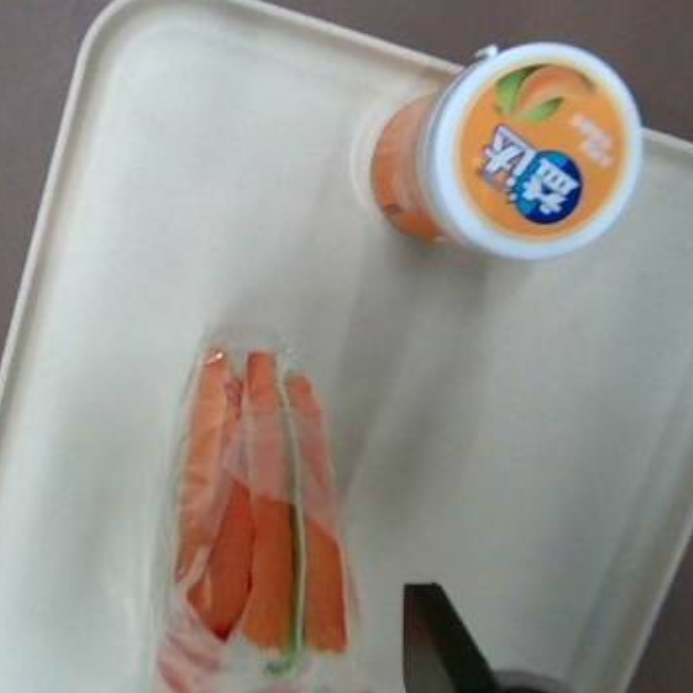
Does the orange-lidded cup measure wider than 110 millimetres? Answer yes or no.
No.

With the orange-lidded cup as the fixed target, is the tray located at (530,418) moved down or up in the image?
Up.

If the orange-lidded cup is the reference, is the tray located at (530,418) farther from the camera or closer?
Farther.

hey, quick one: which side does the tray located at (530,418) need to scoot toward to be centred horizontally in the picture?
Left.

